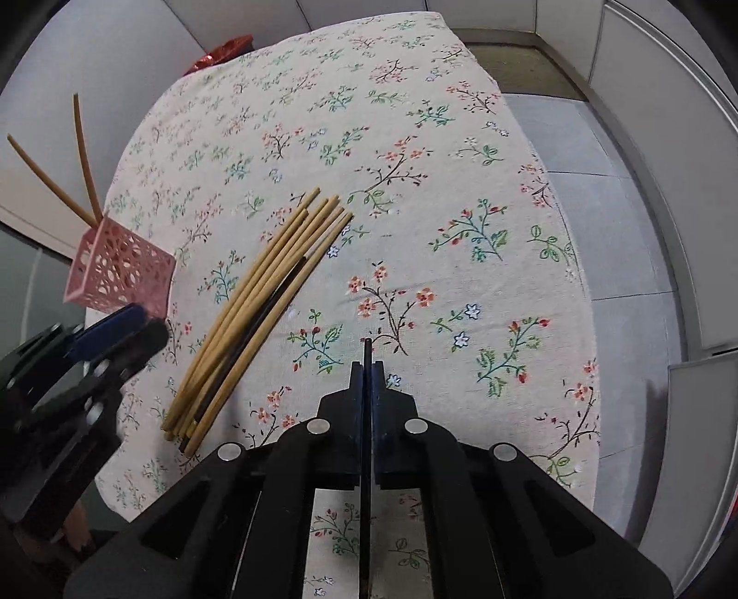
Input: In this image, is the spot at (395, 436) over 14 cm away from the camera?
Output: No
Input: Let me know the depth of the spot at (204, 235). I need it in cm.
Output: Its depth is about 24.1 cm.
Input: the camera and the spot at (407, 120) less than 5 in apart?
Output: No
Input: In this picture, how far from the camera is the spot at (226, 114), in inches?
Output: Maybe 11.9 in.
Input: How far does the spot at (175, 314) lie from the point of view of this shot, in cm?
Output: Looks like 22.5 cm.
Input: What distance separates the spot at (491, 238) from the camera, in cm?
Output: The camera is 16.6 cm from the spot at (491, 238).
